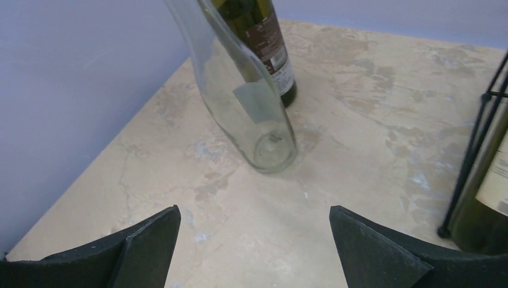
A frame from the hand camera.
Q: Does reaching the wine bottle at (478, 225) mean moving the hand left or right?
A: Right, I think.
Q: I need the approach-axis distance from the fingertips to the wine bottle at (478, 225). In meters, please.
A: 0.032 m from the fingertips.
